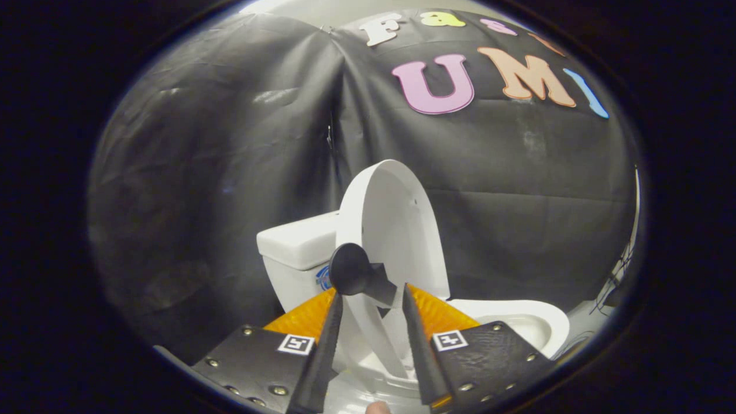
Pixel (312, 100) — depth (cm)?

Somewhere near 59.4 centimeters.

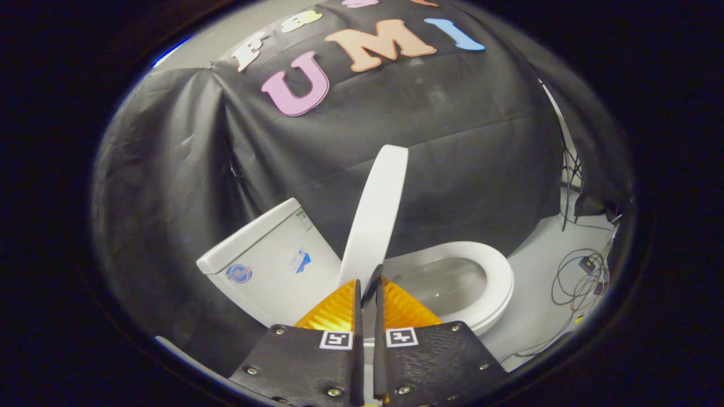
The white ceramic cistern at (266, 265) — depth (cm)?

Somewhere near 32.5 centimeters.

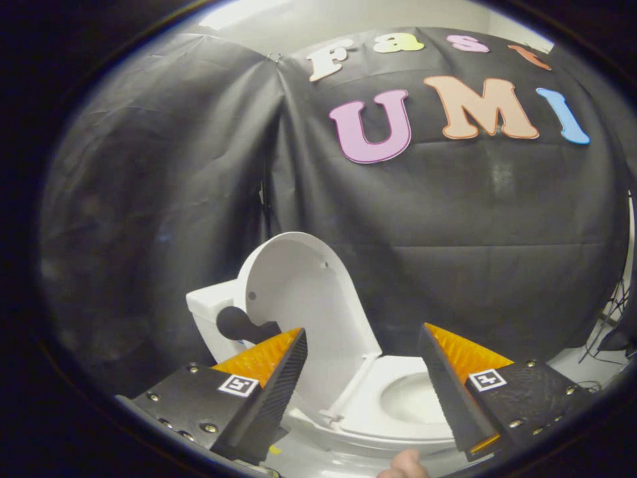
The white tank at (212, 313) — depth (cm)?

Somewhere near 26.0 centimeters.

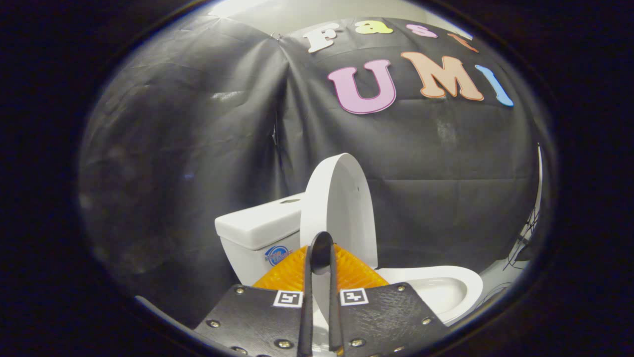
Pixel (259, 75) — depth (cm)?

Somewhere near 61.9 centimeters.

